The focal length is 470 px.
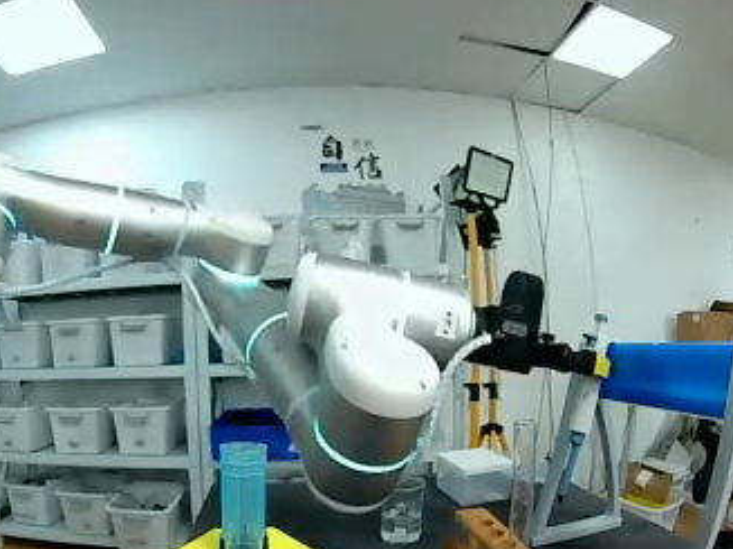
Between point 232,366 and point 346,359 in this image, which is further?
point 232,366

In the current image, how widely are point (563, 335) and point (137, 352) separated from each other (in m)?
2.48

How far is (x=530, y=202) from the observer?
295.1 centimetres

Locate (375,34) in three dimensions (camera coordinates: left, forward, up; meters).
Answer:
(-0.120, 2.355, 1.306)

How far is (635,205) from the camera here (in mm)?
3157

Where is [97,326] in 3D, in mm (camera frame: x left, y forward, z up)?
(1234, 1927, -210)

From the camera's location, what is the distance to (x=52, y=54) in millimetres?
1901

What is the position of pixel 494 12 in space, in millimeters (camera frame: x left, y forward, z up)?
(-738, 2143, 1370)

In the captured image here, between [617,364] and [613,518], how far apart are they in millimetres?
252

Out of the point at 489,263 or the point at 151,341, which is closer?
the point at 151,341

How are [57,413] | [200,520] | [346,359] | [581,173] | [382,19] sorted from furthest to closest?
[581,173] > [382,19] > [57,413] > [200,520] > [346,359]

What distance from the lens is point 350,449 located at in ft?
1.30

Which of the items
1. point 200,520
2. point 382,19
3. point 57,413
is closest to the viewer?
point 200,520

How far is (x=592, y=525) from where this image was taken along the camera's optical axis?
559 millimetres

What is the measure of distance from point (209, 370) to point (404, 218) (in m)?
1.12

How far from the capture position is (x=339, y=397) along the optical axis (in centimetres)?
39.2

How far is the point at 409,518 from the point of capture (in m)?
0.58

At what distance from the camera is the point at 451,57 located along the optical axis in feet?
8.47

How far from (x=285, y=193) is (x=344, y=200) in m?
0.33

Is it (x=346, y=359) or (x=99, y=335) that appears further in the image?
(x=99, y=335)

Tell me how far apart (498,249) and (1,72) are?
309.2 cm

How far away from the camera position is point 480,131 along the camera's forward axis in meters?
2.97

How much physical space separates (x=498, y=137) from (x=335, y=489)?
9.720 ft
